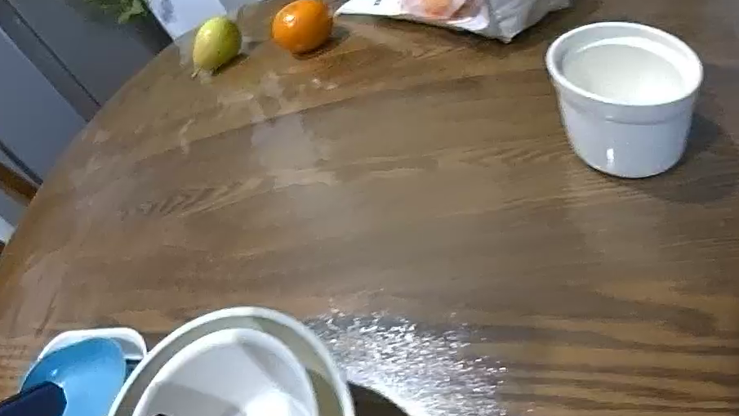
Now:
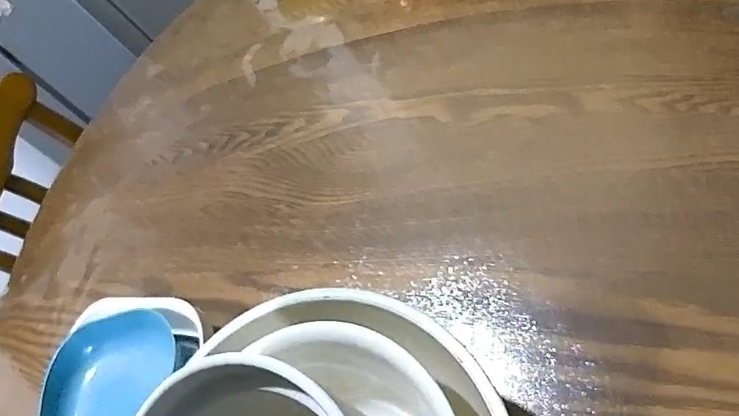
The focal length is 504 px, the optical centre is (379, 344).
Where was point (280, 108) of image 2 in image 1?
[209, 175]
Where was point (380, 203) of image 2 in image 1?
[283, 252]
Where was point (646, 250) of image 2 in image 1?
[479, 273]
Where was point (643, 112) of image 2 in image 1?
[488, 167]
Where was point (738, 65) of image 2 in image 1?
hidden
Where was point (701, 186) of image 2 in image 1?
[528, 221]
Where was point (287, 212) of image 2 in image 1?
[213, 261]
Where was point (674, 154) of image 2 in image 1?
[509, 198]
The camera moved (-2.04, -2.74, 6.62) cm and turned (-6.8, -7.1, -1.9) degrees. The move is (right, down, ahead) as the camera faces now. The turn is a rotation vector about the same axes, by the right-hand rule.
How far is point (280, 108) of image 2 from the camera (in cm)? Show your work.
In image 1: (209, 175)
Lens distortion: too large to triangulate
Depth ≈ 31.7 cm
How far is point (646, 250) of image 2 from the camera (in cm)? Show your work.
In image 1: (479, 273)
Lens distortion: too large to triangulate
Depth ≈ 17.5 cm
